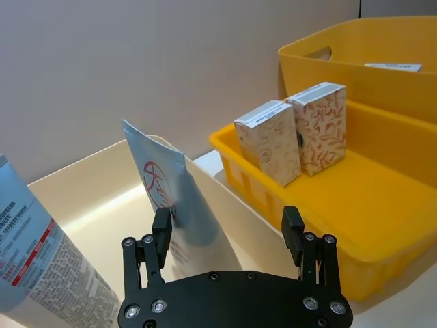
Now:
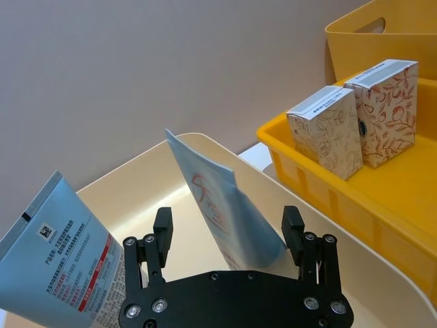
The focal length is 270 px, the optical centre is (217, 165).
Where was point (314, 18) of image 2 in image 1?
[269, 40]
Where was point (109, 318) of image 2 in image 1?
[43, 296]
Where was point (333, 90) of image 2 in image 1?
[275, 104]
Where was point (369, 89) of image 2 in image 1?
[304, 106]
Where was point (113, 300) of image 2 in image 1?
[49, 279]
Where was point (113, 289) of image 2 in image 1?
[51, 269]
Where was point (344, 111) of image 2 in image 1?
[284, 123]
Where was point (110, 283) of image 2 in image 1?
[48, 263]
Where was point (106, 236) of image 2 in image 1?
[48, 220]
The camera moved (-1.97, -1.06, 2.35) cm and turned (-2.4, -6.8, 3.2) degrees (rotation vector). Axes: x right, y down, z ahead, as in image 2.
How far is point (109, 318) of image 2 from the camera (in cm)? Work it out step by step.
In image 1: (43, 296)
Lens distortion: small
Corrected for the turn = (43, 296) rotated by (2.4, 6.8, -3.2) degrees = (94, 282)
Parallax in y = 282 - 318 = -36 px
Pixels from centre = 282 - 165 = 117 px
Depth = (focal length * move down - pixels from centre * move ahead) / parallax = (270 * (-1.06) - 117 * 2.35) / (-36) = (-286.2 - 274.95) / (-36) = -561.15 / (-36) = 15.6 cm
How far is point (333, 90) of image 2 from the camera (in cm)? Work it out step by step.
In image 1: (275, 104)
Lens distortion: small
Corrected for the turn = (275, 104) rotated by (2.4, 6.8, -3.2) degrees = (306, 86)
Parallax in x = 306 - 333 = -27 px
Pixels from centre = 306 - 217 = 89 px
Depth = (focal length * move right - pixels from centre * move ahead) / parallax = (270 * (-1.97) - 89 * 2.35) / (-27) = (-531.9 - 209.15) / (-27) = -741.05 / (-27) = 27.4 cm
